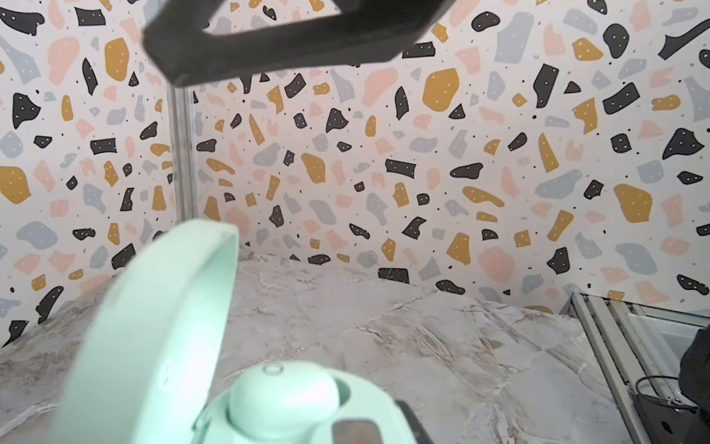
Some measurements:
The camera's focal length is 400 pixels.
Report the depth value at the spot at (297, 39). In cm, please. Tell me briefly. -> The distance from the camera to the spot at (297, 39) is 11.0 centimetres.
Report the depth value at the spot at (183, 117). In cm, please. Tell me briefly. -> The distance from the camera to the spot at (183, 117) is 75.6 centimetres.
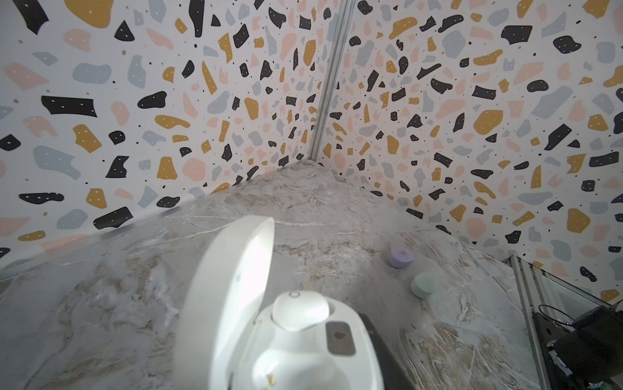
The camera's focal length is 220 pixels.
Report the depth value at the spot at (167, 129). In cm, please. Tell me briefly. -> The distance from the camera to the spot at (167, 129) is 42.8 centimetres.
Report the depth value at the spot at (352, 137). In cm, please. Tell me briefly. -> The distance from the camera to the spot at (352, 137) is 81.6 centimetres.
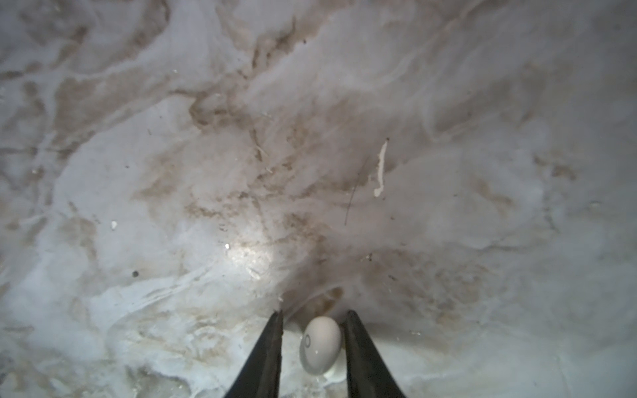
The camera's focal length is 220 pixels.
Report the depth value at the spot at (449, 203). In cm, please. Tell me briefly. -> The distance from the camera to the spot at (449, 203) is 8.1 centimetres.
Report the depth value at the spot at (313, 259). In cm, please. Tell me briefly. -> The distance from the camera to the spot at (313, 259) is 9.0 centimetres.
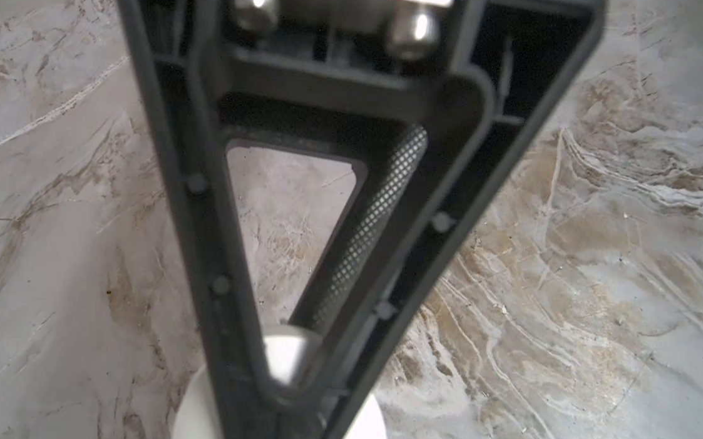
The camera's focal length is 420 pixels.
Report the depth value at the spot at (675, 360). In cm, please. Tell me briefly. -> The distance from the camera to the spot at (675, 360) is 25.4 centimetres.
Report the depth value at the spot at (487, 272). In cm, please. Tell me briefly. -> The distance from the camera to the spot at (487, 272) is 27.7 centimetres.
